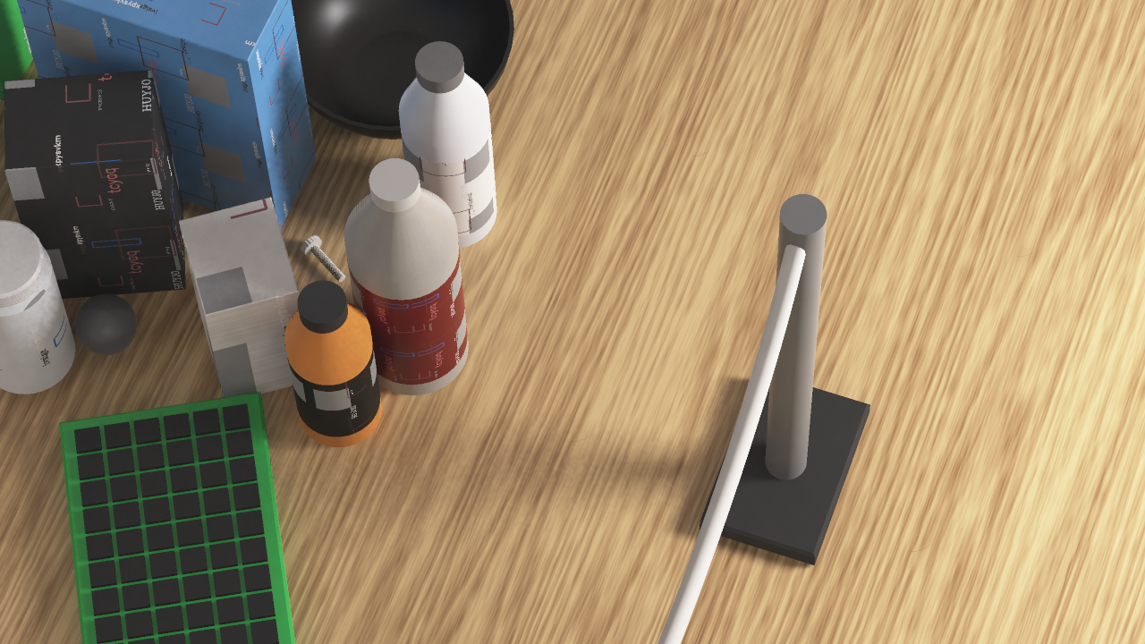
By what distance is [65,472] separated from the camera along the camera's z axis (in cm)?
229.2

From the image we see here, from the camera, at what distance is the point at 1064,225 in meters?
2.38

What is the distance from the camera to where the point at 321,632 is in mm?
2250

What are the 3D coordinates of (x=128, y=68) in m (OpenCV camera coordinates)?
(-0.279, -0.159, 2.272)

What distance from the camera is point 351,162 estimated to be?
2.41 m

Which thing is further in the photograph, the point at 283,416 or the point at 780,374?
the point at 283,416

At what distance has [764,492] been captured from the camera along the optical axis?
2273 mm

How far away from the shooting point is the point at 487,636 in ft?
7.37

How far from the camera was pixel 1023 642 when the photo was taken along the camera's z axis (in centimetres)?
223.7

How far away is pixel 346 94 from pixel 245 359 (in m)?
0.24

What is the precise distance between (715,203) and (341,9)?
291 mm

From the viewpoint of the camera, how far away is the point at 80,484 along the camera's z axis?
7.492ft

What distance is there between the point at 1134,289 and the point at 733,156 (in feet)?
0.92

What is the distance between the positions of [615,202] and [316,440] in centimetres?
26.0

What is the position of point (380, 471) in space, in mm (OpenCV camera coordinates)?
(-122, 95, 2302)

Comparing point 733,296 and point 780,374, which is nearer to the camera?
point 780,374
